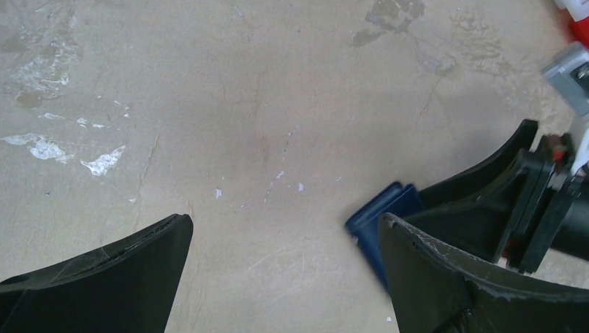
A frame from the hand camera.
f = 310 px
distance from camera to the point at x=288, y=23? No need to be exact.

around 27 cm

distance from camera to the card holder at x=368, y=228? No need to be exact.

around 29 cm

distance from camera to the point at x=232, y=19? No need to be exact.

around 26 cm

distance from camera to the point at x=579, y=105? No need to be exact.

around 18 cm

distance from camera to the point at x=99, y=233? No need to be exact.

around 23 cm

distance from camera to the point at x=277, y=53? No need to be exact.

around 27 cm

